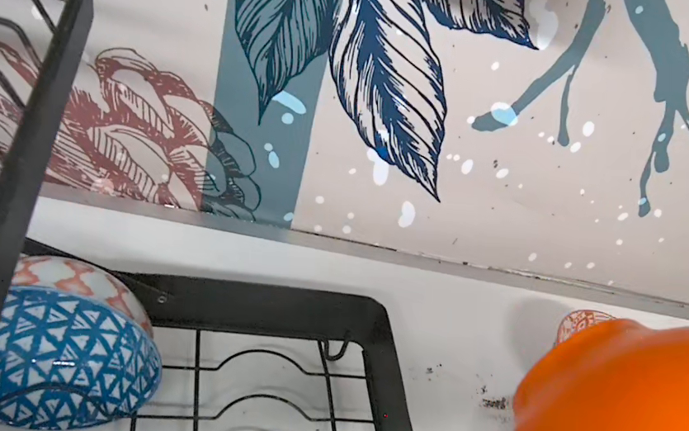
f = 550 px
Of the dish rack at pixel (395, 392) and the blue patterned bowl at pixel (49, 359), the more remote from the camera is the dish rack.
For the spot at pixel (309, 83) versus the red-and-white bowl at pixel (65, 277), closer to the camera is the red-and-white bowl at pixel (65, 277).
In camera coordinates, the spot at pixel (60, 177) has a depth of 53 centimeters.
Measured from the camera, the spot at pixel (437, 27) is 47 centimeters away.
